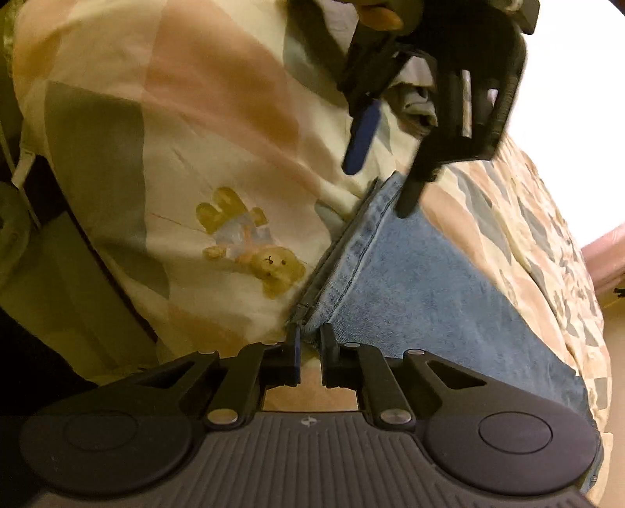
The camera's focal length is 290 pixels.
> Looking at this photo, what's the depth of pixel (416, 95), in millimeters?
246 millimetres from the camera.
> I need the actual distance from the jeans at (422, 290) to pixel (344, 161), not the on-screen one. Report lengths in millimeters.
I'd say 106 millimetres.
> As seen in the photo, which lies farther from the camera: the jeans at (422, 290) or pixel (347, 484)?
The jeans at (422, 290) is deeper.
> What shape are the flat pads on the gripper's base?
Round, like discs
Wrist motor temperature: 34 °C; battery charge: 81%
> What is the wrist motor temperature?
The wrist motor temperature is 34 °C.
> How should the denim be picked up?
Pinch the thick hemmed edge firmly
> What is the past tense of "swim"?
The past tense of "swim" is "swam".
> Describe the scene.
A black gripper is reaching toward a piece of blue denim lying on patterned bedding. The bedding has pale cream, peach and grey patches, with a teddy bear printed on it. Another black gripper-like tool comes in from the top, and a bright white area is at the upper right.
